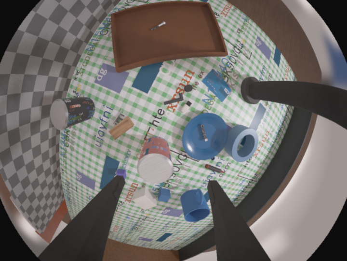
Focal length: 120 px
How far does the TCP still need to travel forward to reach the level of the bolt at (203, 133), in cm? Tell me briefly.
Something like 20.7 cm.
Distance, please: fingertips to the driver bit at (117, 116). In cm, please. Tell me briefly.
About 24.0 cm from the driver bit at (117, 116).
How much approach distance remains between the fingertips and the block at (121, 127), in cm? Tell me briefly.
Close to 16.9 cm.
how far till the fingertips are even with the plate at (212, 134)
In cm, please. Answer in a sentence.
The plate at (212, 134) is 22.1 cm ahead.
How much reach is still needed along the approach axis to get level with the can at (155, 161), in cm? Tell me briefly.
The can at (155, 161): 9.1 cm.
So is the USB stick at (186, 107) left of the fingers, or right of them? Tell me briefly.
Right for the USB stick at (186, 107).
